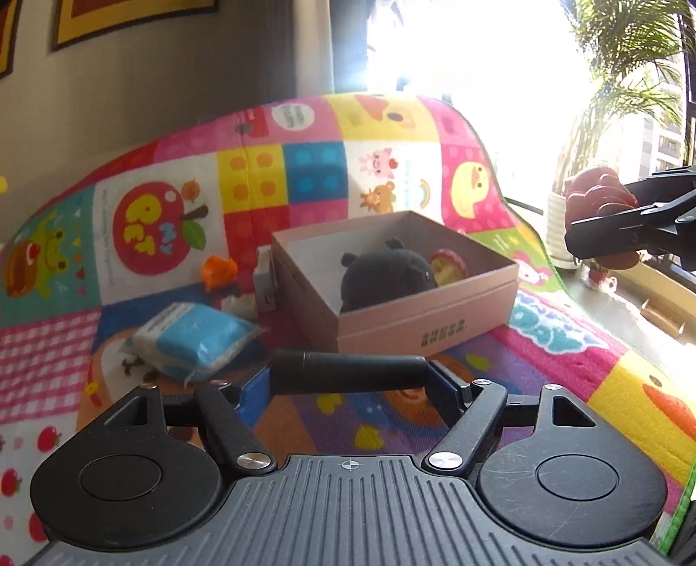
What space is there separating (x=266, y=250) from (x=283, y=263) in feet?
0.19

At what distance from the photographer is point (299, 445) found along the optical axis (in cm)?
20.4

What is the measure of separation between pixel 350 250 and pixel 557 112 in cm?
178.6

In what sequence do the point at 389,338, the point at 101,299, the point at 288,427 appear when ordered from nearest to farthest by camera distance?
the point at 288,427 < the point at 389,338 < the point at 101,299

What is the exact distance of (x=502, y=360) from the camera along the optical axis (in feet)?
0.88

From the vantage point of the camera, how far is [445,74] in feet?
6.68

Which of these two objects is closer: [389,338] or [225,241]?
[389,338]

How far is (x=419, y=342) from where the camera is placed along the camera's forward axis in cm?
26.2

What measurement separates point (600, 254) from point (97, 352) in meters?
0.44

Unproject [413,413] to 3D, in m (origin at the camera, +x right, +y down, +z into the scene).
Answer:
(0.048, 0.094, 0.226)

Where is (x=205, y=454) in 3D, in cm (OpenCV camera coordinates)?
(-3.1, 3.7, 5.9)

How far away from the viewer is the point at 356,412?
0.23 metres

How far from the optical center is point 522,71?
1470mm

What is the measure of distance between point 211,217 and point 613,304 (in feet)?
5.94

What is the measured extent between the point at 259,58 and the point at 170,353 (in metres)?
0.96

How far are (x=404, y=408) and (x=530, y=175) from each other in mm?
1976

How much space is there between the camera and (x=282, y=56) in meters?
0.63

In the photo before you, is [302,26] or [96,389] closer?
[96,389]

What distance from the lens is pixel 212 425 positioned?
0.238ft

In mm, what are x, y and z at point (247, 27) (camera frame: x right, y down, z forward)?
(-360, -923, 840)

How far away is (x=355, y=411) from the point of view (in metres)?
0.23

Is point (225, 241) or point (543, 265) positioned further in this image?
point (543, 265)

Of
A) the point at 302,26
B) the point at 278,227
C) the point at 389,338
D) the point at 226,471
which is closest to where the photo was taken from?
the point at 226,471
